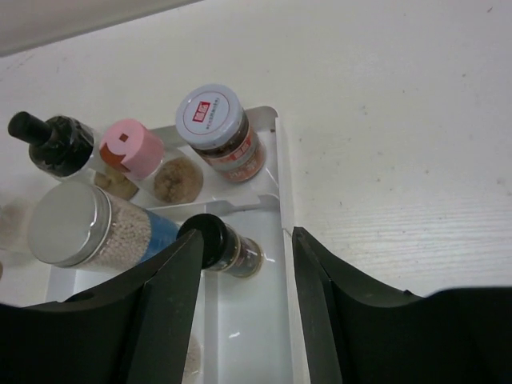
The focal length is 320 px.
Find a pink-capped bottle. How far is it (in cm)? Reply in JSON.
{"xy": [134, 151], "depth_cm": 26.9}
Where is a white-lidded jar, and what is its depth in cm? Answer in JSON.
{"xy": [212, 122], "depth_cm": 27.1}
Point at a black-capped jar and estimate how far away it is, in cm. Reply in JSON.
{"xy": [232, 254], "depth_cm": 23.8}
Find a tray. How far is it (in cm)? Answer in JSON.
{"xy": [241, 327], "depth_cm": 30.0}
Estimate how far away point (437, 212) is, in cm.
28.9
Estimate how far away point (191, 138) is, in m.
0.272
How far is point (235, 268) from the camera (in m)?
0.264
